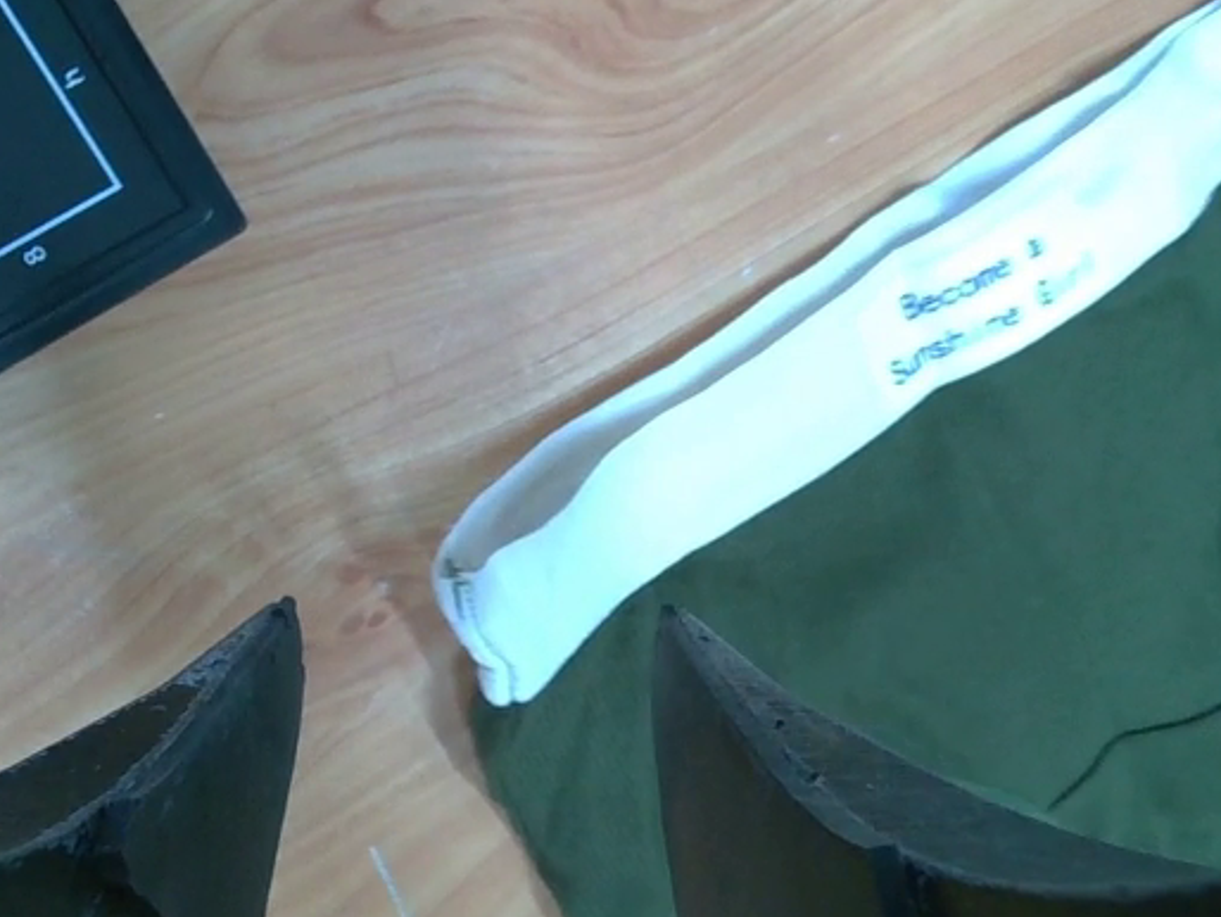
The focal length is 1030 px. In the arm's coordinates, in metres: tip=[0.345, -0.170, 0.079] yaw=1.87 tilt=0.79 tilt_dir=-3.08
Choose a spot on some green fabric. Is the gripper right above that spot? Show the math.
Green fabric: pixel (1115, 587)
Spot straight below the gripper: (398, 550)
Offset right in the picture ≈ 0.186 m
Offset up in the picture ≈ -0.014 m
Picture right, in the arm's axes = (cos(yaw), sin(yaw)) = (cos(1.87), sin(1.87)) = (-0.295, 0.956)
Picture up, in the arm's axes = (-sin(yaw), cos(yaw)) = (-0.956, -0.295)
Move = offset right × picture right + offset up × picture up = 0.186 × (-0.295, 0.956) + (-0.014) × (-0.956, -0.295) = (-0.041, 0.182) m
Goal = tip + move = (0.345, -0.170) + (-0.041, 0.182) = (0.304, 0.012) m
Length of the move = √((-0.041)² + 0.182²) = 0.187 m
Lined up (within 0.02 m)? 0.187 ≥ 0.02, so no
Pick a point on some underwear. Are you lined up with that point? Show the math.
Underwear: pixel (1032, 485)
Spot straight below the gripper: (398, 550)
Offset right in the picture ≈ 0.158 m
Offset up in the picture ≈ 0.012 m
Picture right, in the arm's axes = (cos(yaw), sin(yaw)) = (cos(1.87), sin(1.87)) = (-0.295, 0.956)
Picture up, in the arm's axes = (-sin(yaw), cos(yaw)) = (-0.956, -0.295)
Move = offset right × picture right + offset up × picture up = 0.158 × (-0.295, 0.956) + 0.012 × (-0.956, -0.295) = (-0.058, 0.148) m
Goal = tip + move = (0.345, -0.170) + (-0.058, 0.148) = (0.287, -0.022) m
Length of the move = √((-0.058)² + 0.148²) = 0.159 m
Lined up (within 0.02 m)? 0.159 ≥ 0.02, so no
